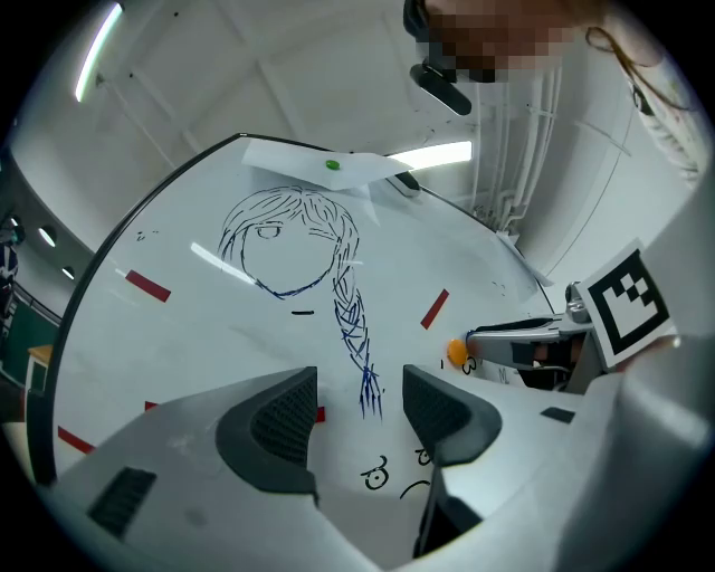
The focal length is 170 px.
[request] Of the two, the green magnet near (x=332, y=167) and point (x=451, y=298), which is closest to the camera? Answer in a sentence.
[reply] Between the green magnet near (x=332, y=167) and point (x=451, y=298), the lens is nearest to point (x=451, y=298).
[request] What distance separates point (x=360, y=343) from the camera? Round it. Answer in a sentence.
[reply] In this image, the depth of point (x=360, y=343) is roughly 5 in.
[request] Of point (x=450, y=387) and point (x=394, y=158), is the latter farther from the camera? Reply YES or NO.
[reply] YES.
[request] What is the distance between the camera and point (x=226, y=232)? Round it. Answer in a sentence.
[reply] The distance between the lens and point (x=226, y=232) is 6 in.
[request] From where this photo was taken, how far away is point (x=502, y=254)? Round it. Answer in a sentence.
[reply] Seen from the camera, point (x=502, y=254) lies at a depth of 18 in.
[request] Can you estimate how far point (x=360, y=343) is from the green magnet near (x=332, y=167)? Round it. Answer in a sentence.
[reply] Measured in 3D, the distance from the green magnet near (x=332, y=167) to point (x=360, y=343) is 13 in.
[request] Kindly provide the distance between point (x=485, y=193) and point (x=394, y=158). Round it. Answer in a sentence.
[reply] A string stretched from point (x=485, y=193) to point (x=394, y=158) would measure 77 in.
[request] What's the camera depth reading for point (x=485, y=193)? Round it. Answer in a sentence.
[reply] In this image, the depth of point (x=485, y=193) is roughly 85 in.
